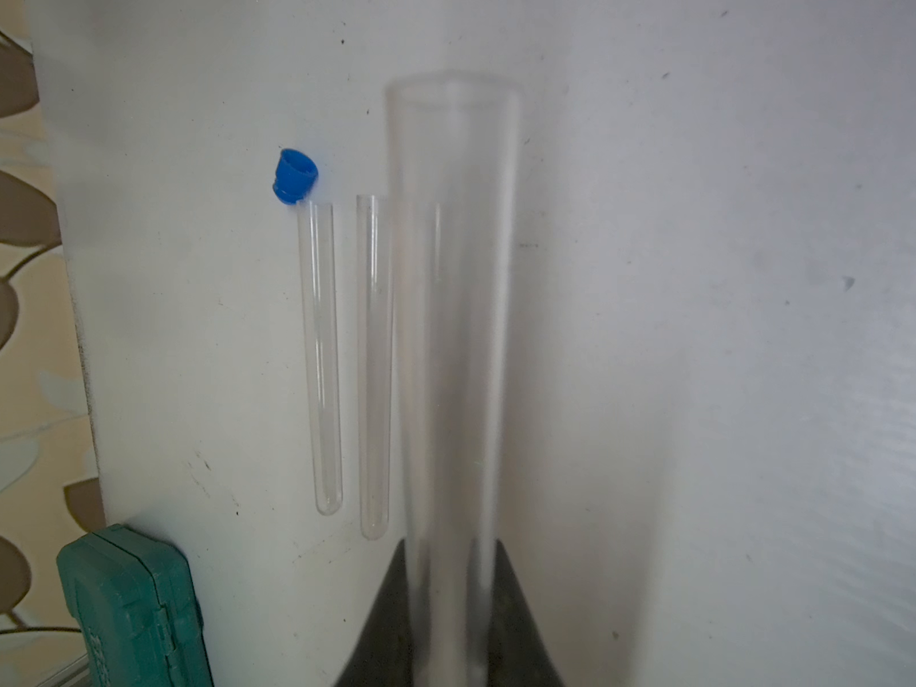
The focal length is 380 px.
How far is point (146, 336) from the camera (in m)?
0.317
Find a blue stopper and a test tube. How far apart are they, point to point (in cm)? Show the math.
Blue stopper: at (297, 173), depth ~ 17.4 cm
Test tube: at (374, 237), depth ~ 16.4 cm
Offset across the image ~ 4.7 cm
Depth offset = 17.4 - 16.4 = 1.0 cm
Total distance = sqrt(offset across the image**2 + depth offset**2) = sqrt(4.7**2 + 1.0**2) = 4.8 cm
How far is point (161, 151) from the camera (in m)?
0.259
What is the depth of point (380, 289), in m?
0.165
